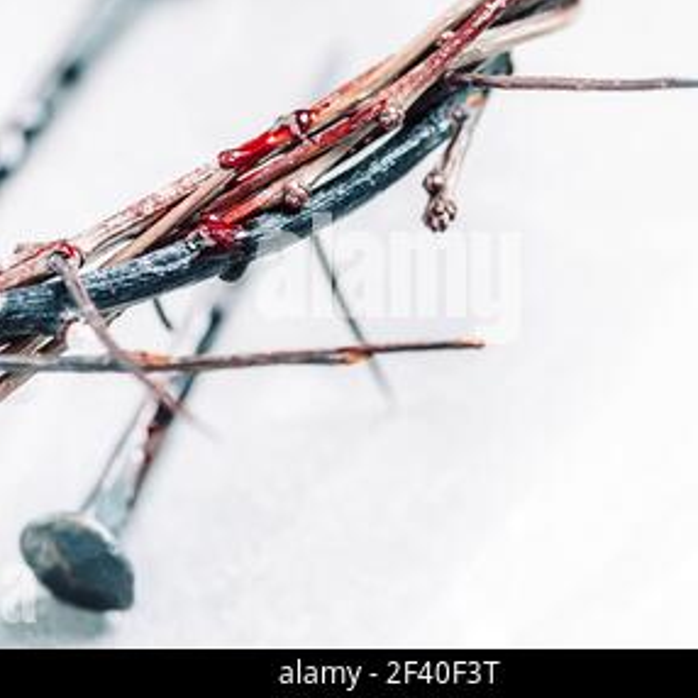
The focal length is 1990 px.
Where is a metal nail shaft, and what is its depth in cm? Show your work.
Pixel: (115, 494)
Edges: (59, 599), (233, 286)
Size in the image = sqrt((233 - 59)^2 + (599 - 286)^2) = 358 px
Actual size ≈ 6.5 cm
Distance = focal length * actual size / size in the image = 1990 * 6.5 / 358 = 36.1 cm
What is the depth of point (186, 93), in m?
0.46
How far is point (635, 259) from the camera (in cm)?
43.9
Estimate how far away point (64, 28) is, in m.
0.47
